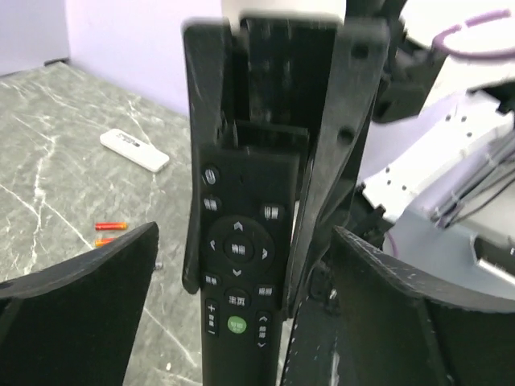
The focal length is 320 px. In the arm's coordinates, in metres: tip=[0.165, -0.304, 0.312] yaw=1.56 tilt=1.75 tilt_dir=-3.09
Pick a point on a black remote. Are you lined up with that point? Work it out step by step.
Black remote: pixel (247, 185)
Spot straight below the gripper: (243, 232)
Gap right in the image ≈ -0.008 m
Gap up in the image ≈ -0.008 m, ignoring height (the point only appears above the landing spot because of the viewpoint)
Image right, in the arm's axes = (cos(yaw), sin(yaw)) = (cos(1.56), sin(1.56)) = (0.011, 1.000)
Image up, in the arm's axes = (-sin(yaw), cos(yaw)) = (-1.000, 0.011)
Move = gap right · image right + gap up · image up = -0.008 · (0.011, 1.000) + (-0.008) · (-1.000, 0.011) = (0.008, -0.008) m
Goal = tip + move = (0.165, -0.304) + (0.008, -0.008) = (0.173, -0.312) m
Distance to move = √(0.008² + (-0.008)²) = 0.011 m
Lined up (within 0.02 m)? 0.011 < 0.02, so yes
